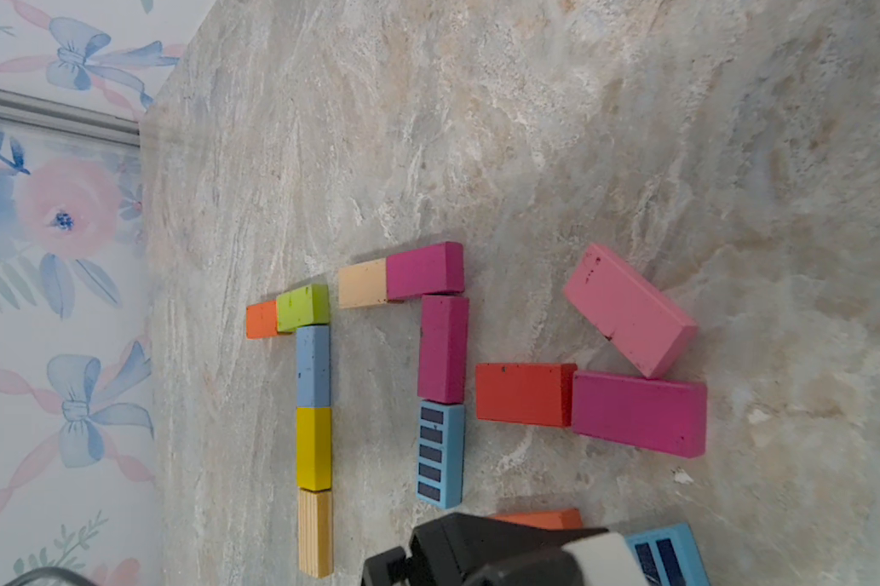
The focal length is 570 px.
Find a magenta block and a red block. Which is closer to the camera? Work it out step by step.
Magenta block: pixel (638, 411), depth ≈ 26.1 cm
Red block: pixel (525, 394), depth ≈ 30.7 cm
Compare the depths: 26.1 < 30.7
Closer: magenta block
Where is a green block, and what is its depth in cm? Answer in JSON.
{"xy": [303, 305], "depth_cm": 46.9}
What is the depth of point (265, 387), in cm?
54.5
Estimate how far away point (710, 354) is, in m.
0.26
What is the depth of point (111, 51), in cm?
74.3
